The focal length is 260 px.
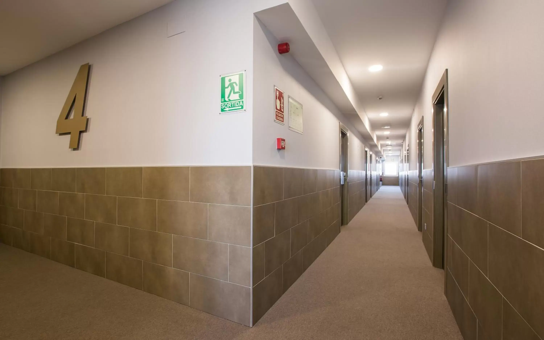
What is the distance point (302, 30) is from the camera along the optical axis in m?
2.30

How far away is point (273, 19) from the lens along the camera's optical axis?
2.13m

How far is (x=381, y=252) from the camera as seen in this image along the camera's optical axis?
3896 millimetres

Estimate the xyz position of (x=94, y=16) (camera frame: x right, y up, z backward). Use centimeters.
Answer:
(-177, 154, -259)

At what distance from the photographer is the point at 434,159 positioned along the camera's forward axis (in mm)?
3277

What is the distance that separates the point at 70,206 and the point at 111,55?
70.9 inches

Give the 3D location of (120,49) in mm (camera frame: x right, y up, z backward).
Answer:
(-1596, 1275, -2732)

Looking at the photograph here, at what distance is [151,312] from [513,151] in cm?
261

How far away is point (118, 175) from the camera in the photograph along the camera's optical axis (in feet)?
8.78

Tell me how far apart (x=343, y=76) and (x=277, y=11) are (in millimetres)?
2246

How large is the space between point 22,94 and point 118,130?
245cm

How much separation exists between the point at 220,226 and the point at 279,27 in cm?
178

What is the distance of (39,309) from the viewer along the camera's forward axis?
2193 mm

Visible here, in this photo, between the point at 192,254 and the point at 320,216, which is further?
the point at 320,216

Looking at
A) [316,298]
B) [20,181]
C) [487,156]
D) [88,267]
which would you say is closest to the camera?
[487,156]

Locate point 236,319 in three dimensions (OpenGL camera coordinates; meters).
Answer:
(-0.28, -1.17, -2.03)

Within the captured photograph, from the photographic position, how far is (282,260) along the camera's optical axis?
98.0 inches

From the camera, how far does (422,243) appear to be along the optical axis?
434cm

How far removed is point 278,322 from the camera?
80.5 inches

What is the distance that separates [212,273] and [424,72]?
441 cm

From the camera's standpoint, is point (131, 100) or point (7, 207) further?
point (7, 207)

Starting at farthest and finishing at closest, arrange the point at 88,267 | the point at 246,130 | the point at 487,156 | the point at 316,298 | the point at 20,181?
the point at 20,181
the point at 88,267
the point at 316,298
the point at 246,130
the point at 487,156

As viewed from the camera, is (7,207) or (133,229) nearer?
(133,229)
